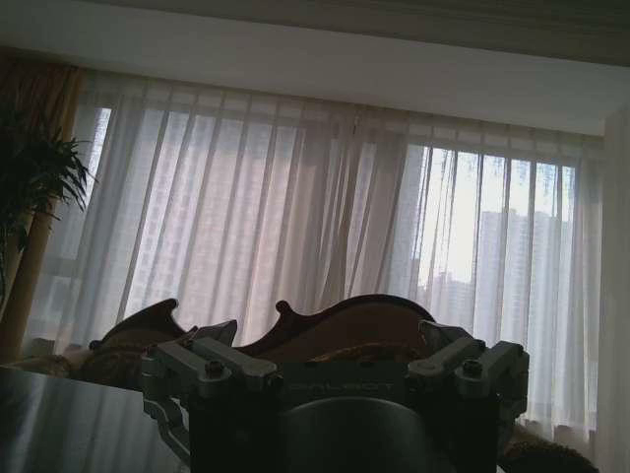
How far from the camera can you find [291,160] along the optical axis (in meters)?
2.59

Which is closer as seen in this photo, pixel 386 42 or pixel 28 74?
pixel 386 42

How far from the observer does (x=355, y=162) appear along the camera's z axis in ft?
8.45

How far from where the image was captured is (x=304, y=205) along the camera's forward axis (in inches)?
100.07

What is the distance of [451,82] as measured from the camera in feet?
6.60

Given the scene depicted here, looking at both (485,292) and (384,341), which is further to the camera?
(485,292)

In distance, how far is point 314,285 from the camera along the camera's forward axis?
245.2cm

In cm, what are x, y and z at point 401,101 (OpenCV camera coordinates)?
(54.3, -83.0, 232.4)

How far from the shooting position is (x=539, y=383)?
234.3 cm

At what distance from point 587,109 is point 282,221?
183.8cm

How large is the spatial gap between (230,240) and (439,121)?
1.63 metres

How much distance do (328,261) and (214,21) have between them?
4.844 ft

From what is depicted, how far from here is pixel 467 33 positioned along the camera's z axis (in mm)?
1717

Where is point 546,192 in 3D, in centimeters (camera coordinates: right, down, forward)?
(156.3, -30.8, 253.8)

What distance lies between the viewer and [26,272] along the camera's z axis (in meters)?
2.41

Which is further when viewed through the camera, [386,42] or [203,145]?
[203,145]

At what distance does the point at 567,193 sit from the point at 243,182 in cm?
215.4

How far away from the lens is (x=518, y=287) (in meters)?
2.42

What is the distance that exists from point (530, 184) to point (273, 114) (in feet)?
5.87

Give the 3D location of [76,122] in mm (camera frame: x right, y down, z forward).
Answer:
(-1648, -816, 2670)

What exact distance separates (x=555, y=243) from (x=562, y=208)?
0.811ft
